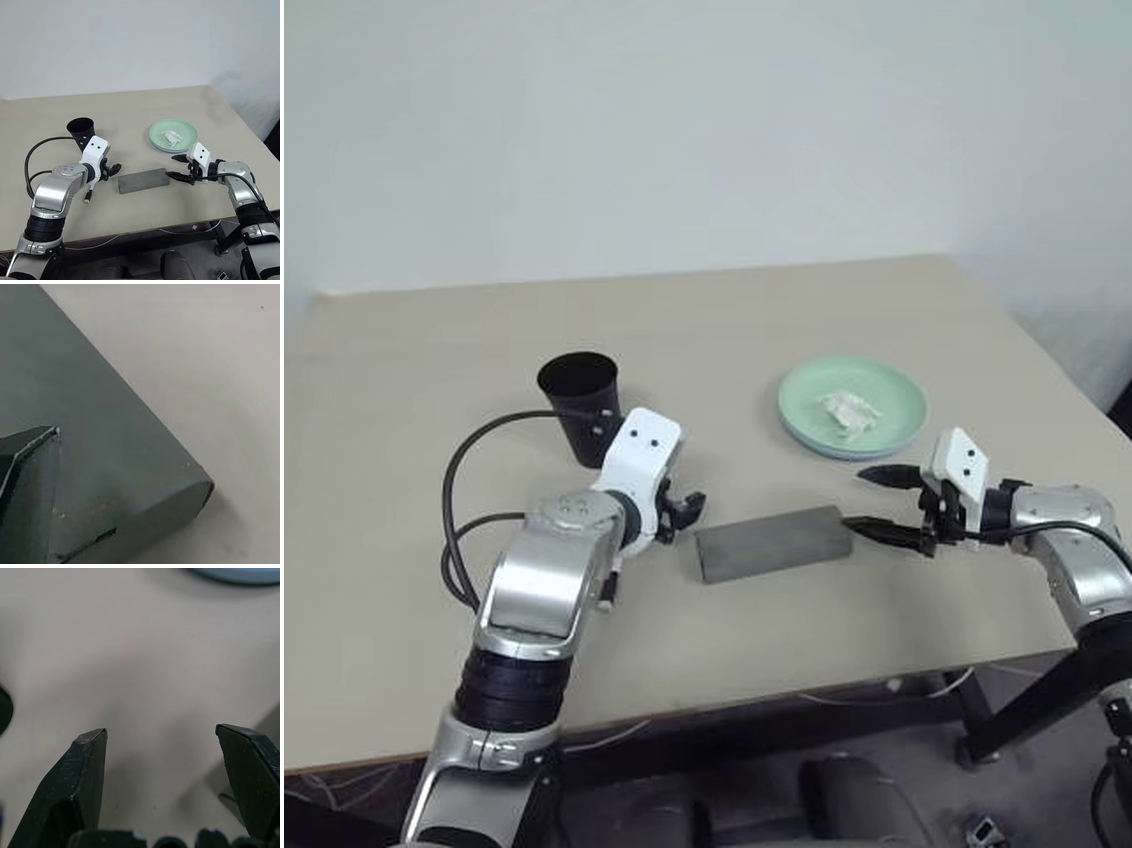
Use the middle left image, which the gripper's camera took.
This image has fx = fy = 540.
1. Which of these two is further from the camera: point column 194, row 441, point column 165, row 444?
point column 194, row 441
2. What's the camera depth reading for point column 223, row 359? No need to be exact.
22 cm
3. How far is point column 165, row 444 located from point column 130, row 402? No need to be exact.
2 cm
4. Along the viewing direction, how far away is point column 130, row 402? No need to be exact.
16 cm
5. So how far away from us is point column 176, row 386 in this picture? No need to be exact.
20 cm
